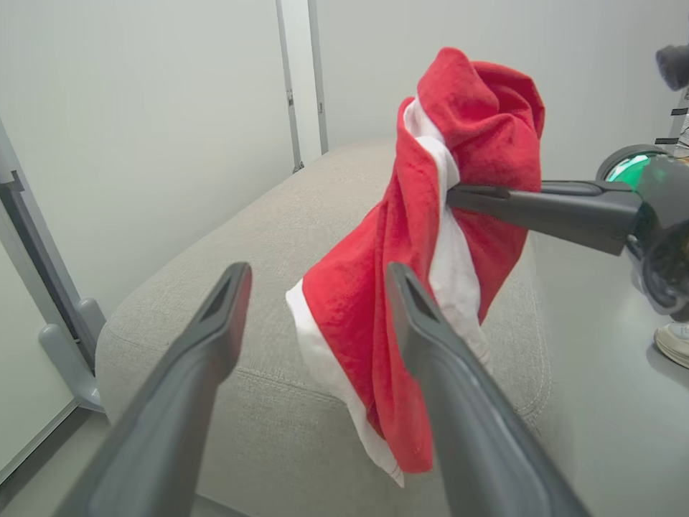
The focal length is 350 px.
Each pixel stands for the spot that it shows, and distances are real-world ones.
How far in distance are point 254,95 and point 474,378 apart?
1240mm

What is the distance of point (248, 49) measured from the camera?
1.066 m

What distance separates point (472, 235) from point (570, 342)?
74.5 cm

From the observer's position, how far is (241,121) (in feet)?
3.527

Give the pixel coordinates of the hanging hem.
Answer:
[329,374]

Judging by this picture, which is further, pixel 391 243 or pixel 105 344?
pixel 105 344

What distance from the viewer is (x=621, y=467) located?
555mm

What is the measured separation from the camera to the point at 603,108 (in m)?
1.074

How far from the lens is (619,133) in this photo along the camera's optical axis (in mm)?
1092

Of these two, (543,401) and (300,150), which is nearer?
(543,401)

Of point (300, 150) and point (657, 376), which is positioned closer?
point (657, 376)

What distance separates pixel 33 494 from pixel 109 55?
819mm

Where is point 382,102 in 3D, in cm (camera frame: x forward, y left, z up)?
(124.3, -13.6, 56.0)

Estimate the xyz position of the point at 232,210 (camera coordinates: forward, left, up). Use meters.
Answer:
(1.085, 0.352, 0.153)

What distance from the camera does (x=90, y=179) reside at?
0.638 meters

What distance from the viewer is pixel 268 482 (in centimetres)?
36.8

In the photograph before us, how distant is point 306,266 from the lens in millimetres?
454

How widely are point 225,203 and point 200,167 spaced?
14.6cm
